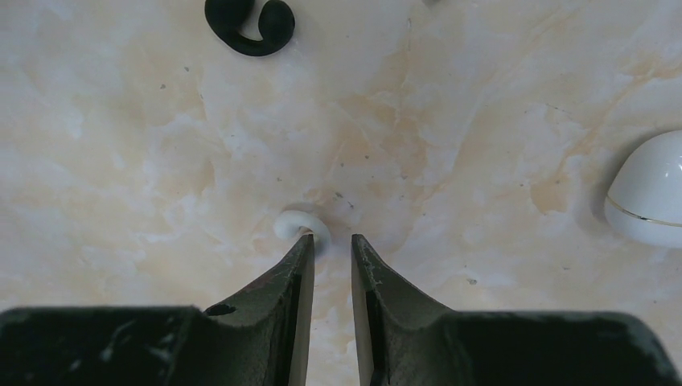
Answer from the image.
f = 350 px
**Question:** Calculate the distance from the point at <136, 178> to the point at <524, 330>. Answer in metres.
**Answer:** It comes to 0.166 metres.

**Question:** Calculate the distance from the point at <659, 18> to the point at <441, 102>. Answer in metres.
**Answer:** It comes to 0.069 metres.

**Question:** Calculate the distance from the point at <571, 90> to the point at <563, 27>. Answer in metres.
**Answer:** It comes to 0.022 metres.

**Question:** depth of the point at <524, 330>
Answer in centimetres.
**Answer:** Depth: 3.3 centimetres.

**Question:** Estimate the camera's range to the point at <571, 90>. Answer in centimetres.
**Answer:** The camera is 12.1 centimetres from the point at <571, 90>.

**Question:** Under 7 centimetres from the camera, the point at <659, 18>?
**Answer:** No.

